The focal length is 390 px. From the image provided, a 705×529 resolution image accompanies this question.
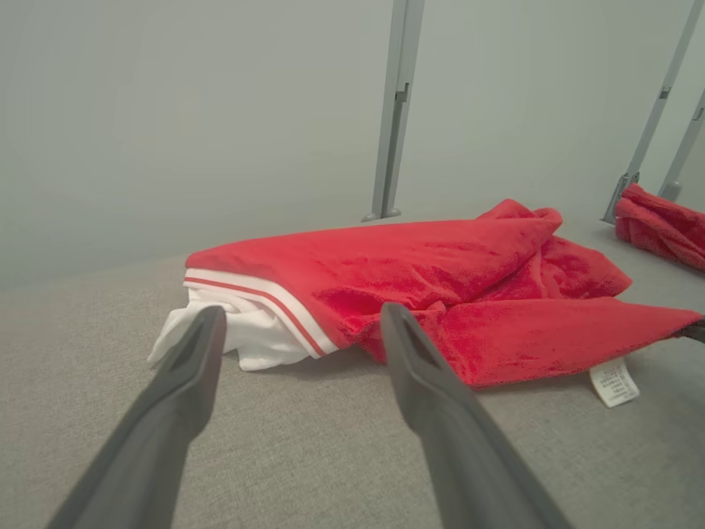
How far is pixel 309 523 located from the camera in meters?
0.175

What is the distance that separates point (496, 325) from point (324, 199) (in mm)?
589

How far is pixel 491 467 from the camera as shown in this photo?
0.063 m

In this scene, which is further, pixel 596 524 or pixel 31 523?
pixel 596 524

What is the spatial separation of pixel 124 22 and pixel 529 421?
2.185 feet

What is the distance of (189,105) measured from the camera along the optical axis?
2.002ft

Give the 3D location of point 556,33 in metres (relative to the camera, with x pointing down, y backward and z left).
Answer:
(-0.517, -0.942, -0.454)

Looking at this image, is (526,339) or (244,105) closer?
(526,339)

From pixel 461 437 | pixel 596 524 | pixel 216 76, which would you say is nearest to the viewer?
pixel 461 437

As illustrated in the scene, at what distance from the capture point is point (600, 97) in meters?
1.128

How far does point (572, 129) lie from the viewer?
1.130 metres

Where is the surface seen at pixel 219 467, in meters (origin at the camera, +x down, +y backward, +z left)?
(0.106, -0.191, 0.069)

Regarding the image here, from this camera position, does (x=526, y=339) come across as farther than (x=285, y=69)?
No

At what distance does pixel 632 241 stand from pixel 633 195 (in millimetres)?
54

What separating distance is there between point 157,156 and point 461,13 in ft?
2.069

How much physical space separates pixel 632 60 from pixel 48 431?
57.34 inches

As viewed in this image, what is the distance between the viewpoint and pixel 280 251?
0.947 feet

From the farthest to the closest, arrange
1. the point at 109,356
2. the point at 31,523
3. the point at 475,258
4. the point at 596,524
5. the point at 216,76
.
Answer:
1. the point at 216,76
2. the point at 475,258
3. the point at 109,356
4. the point at 596,524
5. the point at 31,523

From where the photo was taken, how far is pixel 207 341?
0.087m

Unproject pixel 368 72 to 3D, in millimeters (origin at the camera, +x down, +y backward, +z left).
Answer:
(-355, -748, -26)

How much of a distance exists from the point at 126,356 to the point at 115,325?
4.6cm

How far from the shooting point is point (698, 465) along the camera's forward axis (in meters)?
0.234

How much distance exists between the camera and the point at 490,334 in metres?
0.275
